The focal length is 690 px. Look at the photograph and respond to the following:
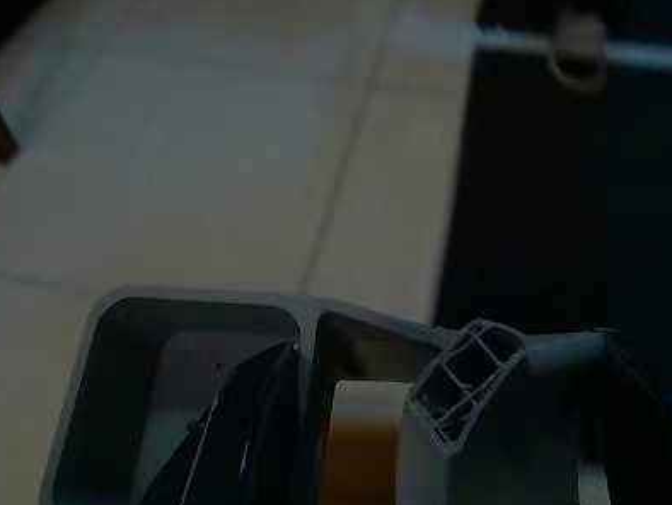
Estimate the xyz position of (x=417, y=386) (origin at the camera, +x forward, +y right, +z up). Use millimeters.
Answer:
(84, 10, -17)

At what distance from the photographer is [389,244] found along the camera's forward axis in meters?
1.004

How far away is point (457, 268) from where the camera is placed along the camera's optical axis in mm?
969

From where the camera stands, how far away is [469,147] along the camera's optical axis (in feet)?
3.643

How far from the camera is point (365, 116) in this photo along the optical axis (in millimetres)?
1170

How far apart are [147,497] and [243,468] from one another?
0.035ft

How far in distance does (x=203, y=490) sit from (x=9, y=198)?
3.709 ft

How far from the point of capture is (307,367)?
0.103 m

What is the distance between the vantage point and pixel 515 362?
83 millimetres

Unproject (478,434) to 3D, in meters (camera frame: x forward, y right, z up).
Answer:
(0.080, 0.017, -0.021)

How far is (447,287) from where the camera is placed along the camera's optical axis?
951 mm

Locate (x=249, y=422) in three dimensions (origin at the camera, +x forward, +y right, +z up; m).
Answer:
(0.082, -0.010, -0.020)

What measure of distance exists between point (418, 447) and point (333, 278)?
2.934 feet

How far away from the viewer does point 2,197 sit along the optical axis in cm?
109.6

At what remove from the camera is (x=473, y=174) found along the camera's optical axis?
107.3cm
